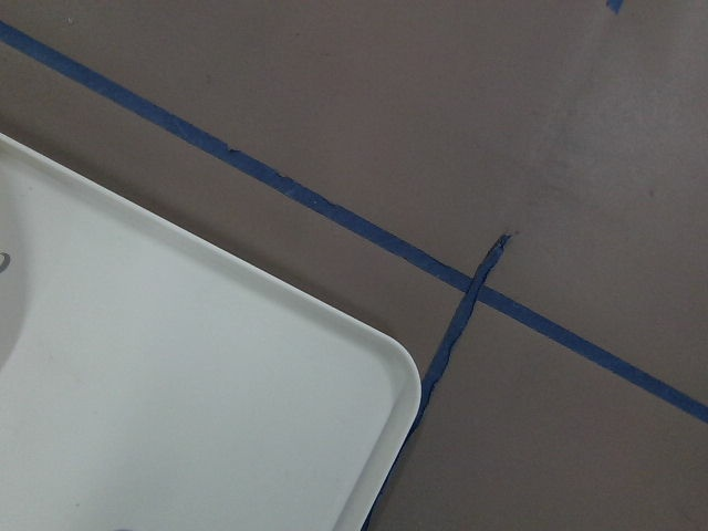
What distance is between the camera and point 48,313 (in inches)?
10.75

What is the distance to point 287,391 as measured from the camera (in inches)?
11.40

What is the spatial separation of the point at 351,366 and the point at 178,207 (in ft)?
0.434

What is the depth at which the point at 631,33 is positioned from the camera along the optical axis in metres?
0.335

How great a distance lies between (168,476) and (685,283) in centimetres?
33.6

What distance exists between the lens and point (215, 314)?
28.6 centimetres

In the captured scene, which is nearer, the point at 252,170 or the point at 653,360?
the point at 252,170

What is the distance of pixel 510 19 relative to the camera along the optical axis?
1.059 feet

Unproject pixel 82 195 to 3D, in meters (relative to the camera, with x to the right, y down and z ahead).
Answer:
(-0.147, -0.040, 0.277)

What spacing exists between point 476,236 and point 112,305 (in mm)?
212

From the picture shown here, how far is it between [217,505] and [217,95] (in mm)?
229

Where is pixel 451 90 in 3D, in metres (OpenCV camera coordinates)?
(0.060, -0.109, 0.315)

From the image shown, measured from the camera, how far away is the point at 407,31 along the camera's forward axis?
312mm

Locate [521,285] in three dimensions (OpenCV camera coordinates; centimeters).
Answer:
(10.3, 1.1, 31.6)

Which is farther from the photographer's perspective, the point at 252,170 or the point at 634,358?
the point at 634,358

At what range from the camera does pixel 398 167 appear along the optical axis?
30.8 cm

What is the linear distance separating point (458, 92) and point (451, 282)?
0.383ft

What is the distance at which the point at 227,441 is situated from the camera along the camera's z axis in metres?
0.284

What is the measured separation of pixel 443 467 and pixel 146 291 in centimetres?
19.8

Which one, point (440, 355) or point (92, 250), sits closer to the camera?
point (92, 250)

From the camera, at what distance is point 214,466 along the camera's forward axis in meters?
0.282
